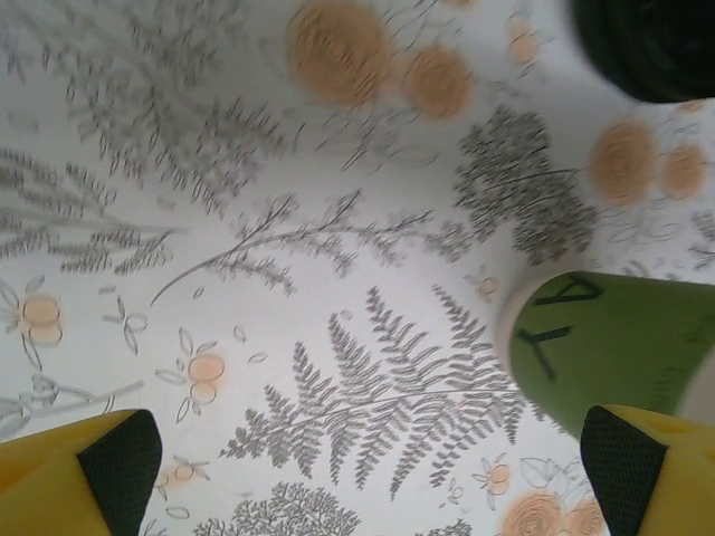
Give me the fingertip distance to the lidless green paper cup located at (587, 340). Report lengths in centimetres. 10.1 cm
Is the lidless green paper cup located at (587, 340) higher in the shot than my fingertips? yes
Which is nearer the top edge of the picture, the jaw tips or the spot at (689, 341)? the spot at (689, 341)
